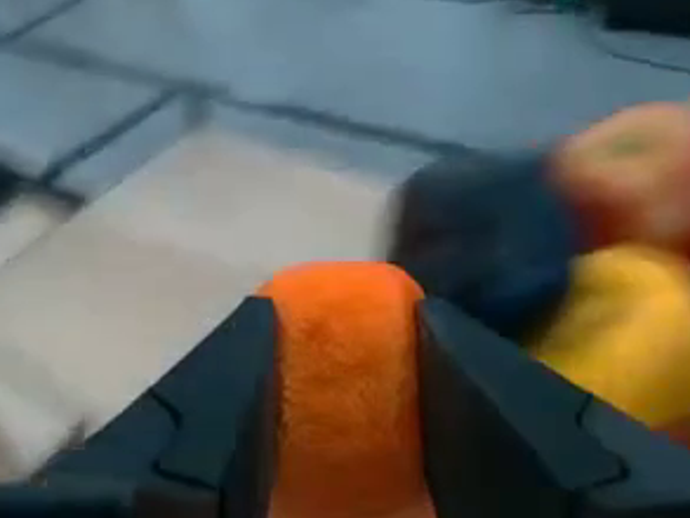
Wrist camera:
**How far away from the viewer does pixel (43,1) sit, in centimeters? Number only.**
353.1

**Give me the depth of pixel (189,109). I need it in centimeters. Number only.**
261.6

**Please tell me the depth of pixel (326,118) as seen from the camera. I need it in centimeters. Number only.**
248.3

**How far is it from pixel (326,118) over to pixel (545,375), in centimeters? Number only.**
244.7

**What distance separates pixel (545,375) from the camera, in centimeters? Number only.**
8.3

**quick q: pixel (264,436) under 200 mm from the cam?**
Yes.

